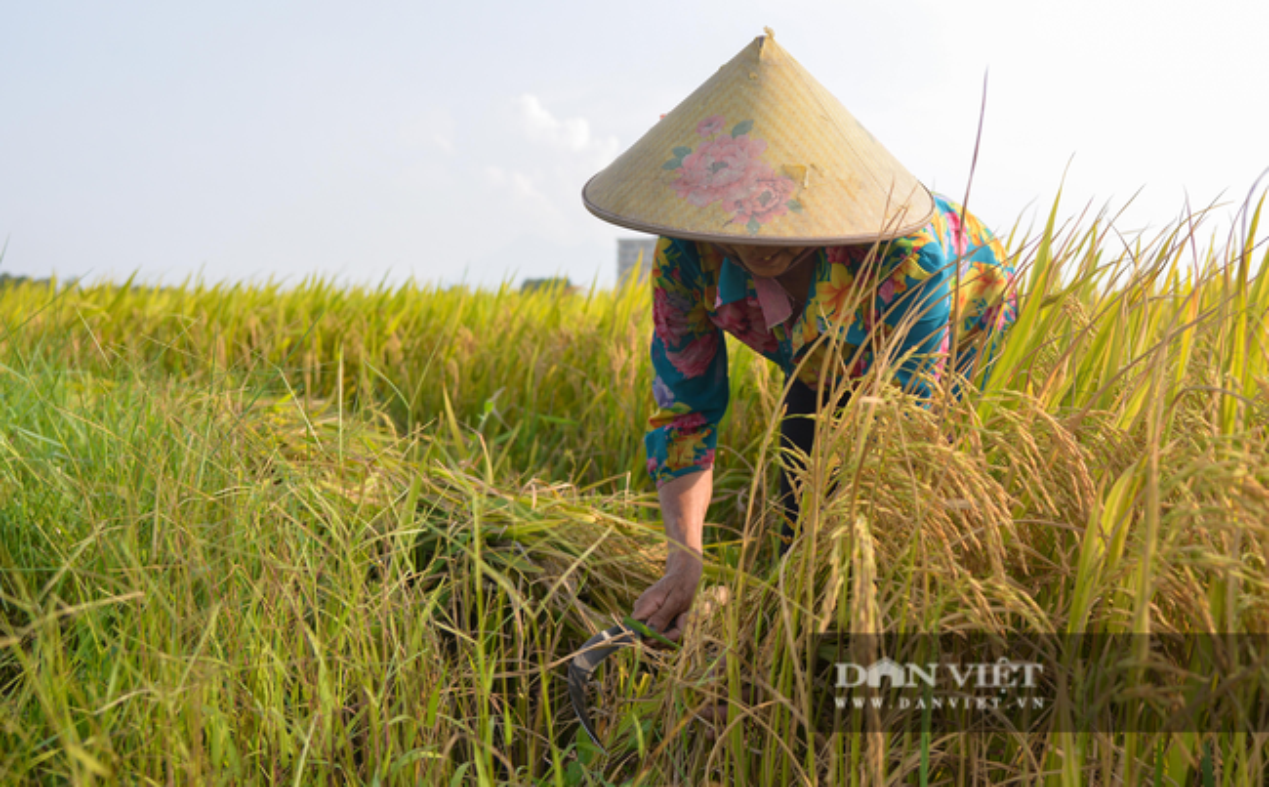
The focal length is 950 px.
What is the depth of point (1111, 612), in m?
0.887
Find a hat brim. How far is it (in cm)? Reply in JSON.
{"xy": [762, 241], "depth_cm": 105.6}
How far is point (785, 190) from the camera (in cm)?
109.5
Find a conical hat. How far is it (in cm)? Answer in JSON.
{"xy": [762, 166], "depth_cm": 110.9}
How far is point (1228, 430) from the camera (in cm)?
98.6
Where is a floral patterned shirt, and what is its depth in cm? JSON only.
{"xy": [832, 305], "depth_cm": 134.3}
